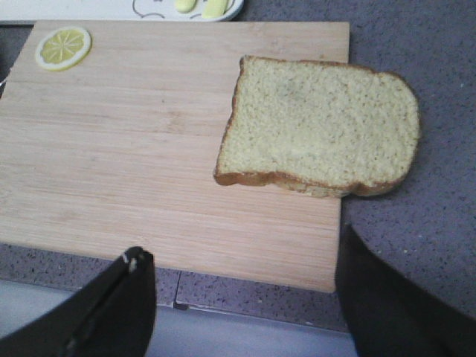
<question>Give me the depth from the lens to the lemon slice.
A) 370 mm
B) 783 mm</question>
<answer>A)</answer>
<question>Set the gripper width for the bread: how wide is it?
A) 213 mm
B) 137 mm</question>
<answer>B)</answer>
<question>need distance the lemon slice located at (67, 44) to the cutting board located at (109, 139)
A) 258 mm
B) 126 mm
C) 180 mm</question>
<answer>B)</answer>
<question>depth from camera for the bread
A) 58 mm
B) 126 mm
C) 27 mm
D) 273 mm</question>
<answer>D)</answer>
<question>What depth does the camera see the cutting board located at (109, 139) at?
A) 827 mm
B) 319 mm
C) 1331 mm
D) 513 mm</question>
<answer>B)</answer>
